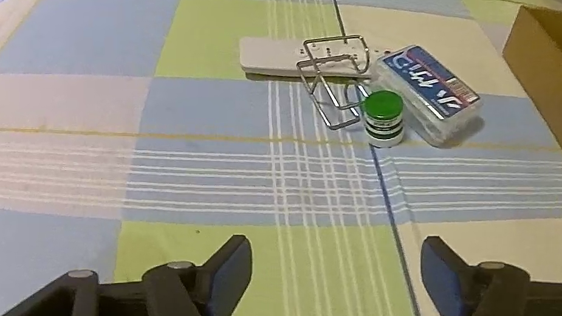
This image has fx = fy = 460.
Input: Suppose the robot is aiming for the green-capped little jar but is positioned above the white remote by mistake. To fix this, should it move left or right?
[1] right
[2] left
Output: [1] right
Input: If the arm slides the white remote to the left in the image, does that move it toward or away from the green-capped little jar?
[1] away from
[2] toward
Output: [1] away from
